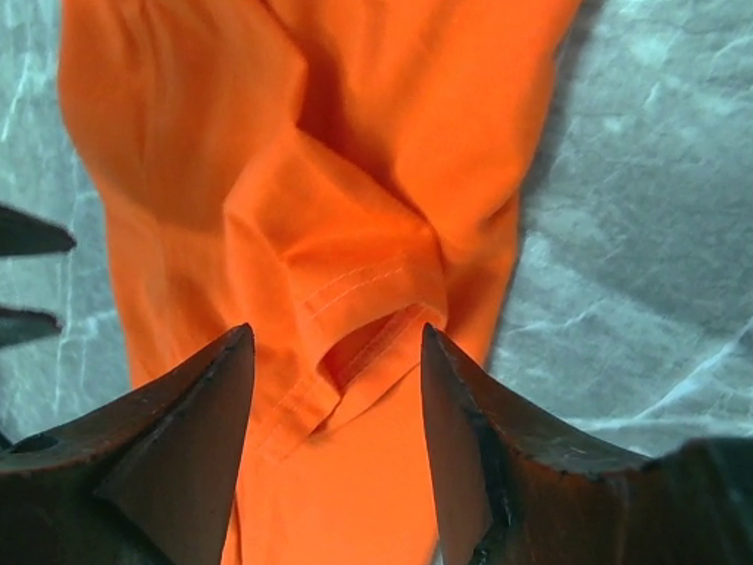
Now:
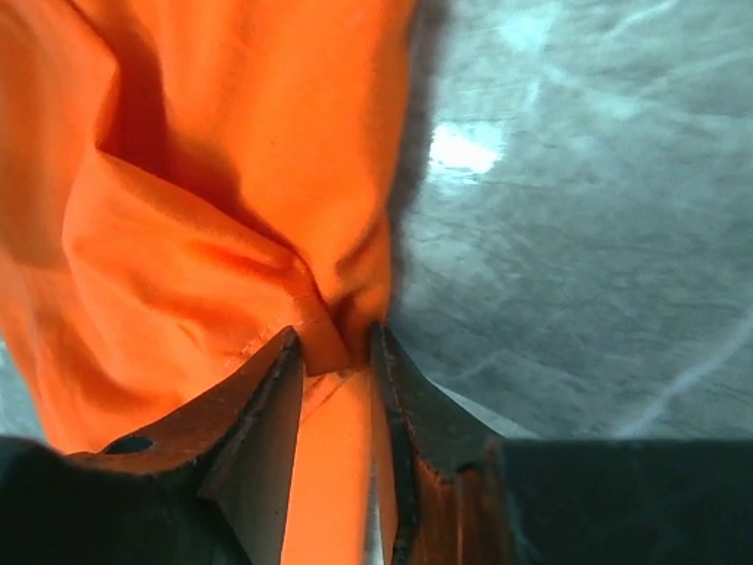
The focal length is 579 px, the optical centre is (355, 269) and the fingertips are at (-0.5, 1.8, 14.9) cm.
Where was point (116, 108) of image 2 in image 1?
[302, 97]
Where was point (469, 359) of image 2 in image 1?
[574, 309]
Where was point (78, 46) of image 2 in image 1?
[273, 48]
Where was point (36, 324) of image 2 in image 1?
[165, 286]
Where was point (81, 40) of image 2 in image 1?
[277, 43]
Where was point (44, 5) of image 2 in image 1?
[251, 15]
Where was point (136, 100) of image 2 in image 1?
[317, 92]
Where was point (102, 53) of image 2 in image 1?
[294, 54]
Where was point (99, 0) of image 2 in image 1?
[296, 13]
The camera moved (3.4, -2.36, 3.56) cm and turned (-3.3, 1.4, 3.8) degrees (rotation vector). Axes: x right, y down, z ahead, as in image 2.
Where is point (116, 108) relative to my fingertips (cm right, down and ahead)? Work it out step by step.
In image 1: (302, 97)
Lens distortion: small
Without the rotation = (302, 97) rotated by (3.3, -1.4, -3.8) degrees = (274, 64)
Shift in x = 274 - 116 = 158 px
Pixels from centre = 274 - 355 = -81 px
Depth = (focal length × move right - pixels from centre × move ahead) / shift = (579 × 3.4 - (-81) × 3.56) / 158 = (1968.6 - (-288.36)) / 158 = 2256.96 / 158 = 14.3 cm
Right of the camera = (x - centre x) × depth / focal length = (116 - 355) × 14.3 / 579 = -5.9 cm
Down from the camera = (y - centre y) × depth / focal length = (108 - 269) × 14.3 / 579 = -4.0 cm
From the fingertips = (right, down, depth) - fingertips = (-5.9, -4.0, 14.3) - (-0.5, 1.8, 14.9) = (-5.4, -5.8, -0.6) cm
Would the fingertips close on that exact spot? no
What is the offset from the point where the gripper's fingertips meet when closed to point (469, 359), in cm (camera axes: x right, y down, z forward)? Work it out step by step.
In image 1: (574, 309)
Lens distortion: small
Without the rotation = (574, 309) rotated by (3.3, -1.4, -3.8) degrees = (559, 261)
Shift in y = 261 - 359 = -98 px
Pixels from centre = 261 - 269 = -8 px
Depth = (focal length × move down - pixels from centre × move ahead) / shift = (579 × (-2.36) - (-8) × 3.56) / (-98) = (-1366.44 - (-28.48)) / (-98) = -1337.96 / (-98) = 13.7 cm
Right of the camera = (x - centre x) × depth / focal length = (469 - 355) × 13.7 / 579 = 2.7 cm
Down from the camera = (y - centre y) × depth / focal length = (359 - 269) × 13.7 / 579 = 2.1 cm
From the fingertips = (right, down, depth) - fingertips = (2.7, 2.1, 13.7) - (-0.5, 1.8, 14.9) = (3.2, 0.3, -1.2) cm
Would the fingertips close on that exact spot? maybe
